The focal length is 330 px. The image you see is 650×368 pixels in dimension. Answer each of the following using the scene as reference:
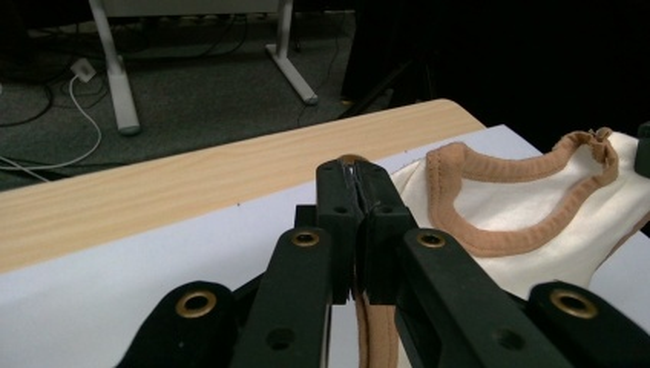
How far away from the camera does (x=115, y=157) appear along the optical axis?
1.122m

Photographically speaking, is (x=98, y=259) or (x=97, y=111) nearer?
(x=98, y=259)

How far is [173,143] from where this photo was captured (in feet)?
3.989

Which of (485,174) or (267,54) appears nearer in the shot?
(485,174)

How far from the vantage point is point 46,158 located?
1066 millimetres

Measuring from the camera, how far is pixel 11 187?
0.972 metres

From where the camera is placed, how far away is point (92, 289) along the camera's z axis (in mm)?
232

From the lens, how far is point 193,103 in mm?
1381

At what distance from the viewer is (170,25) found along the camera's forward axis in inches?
69.05

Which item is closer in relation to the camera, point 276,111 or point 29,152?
point 29,152

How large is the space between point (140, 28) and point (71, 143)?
855mm

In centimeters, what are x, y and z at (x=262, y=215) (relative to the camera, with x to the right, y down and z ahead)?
(-5.6, 2.8, 29.9)

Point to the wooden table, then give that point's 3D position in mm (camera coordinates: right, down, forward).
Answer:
(155, 190), at (-164, 7, 321)

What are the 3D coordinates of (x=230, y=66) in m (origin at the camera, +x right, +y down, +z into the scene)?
(-0.458, -0.570, 1.610)

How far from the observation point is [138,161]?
1.129m

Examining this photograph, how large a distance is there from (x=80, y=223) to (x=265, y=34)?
1832mm

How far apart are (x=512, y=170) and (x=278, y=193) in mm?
205

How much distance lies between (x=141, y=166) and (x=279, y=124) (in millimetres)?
1081
